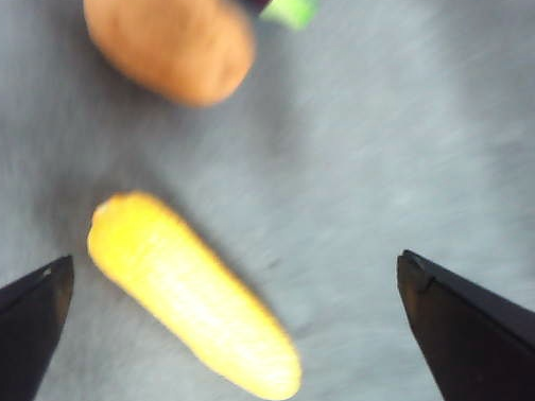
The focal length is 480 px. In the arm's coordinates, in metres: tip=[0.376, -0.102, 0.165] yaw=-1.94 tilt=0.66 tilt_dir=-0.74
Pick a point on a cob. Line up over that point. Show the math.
Cob: pixel (195, 294)
Where the gripper would land: (177, 279)
Error right in the image ≈ 0.009 m
Error up in the image ≈ -0.007 m
Image right, in the arm's axes = (cos(yaw), sin(yaw)) = (cos(-1.94), sin(-1.94)) = (-0.361, -0.933)
Image up, in the arm's axes = (-sin(yaw), cos(yaw)) = (0.933, -0.361)
Move = error right * image right + error up * image up = 0.009 * (-0.361, -0.933) + (-0.007) * (0.933, -0.361) = (-0.010, -0.006) m
Goal = tip + move = (0.376, -0.102) + (-0.010, -0.006) = (0.366, -0.108) m
Distance to move = sqrt((-0.010)^2 + (-0.006)^2) = 0.012 m
Already lined up (within 0.02 m)? 0.012 < 0.02, so yes
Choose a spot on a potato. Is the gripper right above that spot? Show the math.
Potato: pixel (168, 20)
Where the gripper would land: (177, 279)
Error right in the image ≈ -0.011 m
Error up in the image ≈ 0.128 m
Image right, in the arm's axes = (cos(yaw), sin(yaw)) = (cos(-1.94), sin(-1.94)) = (-0.361, -0.933)
Image up, in the arm's axes = (-sin(yaw), cos(yaw)) = (0.933, -0.361)
Move = error right * image right + error up * image up = -0.011 * (-0.361, -0.933) + 0.128 * (0.933, -0.361) = (0.123, -0.036) m
Goal = tip + move = (0.376, -0.102) + (0.123, -0.036) = (0.499, -0.138) m
Distance to move = sqrt(0.123^2 + (-0.036)^2) = 0.128 m
Lined up (within 0.02 m)? 0.128 >= 0.02, so no
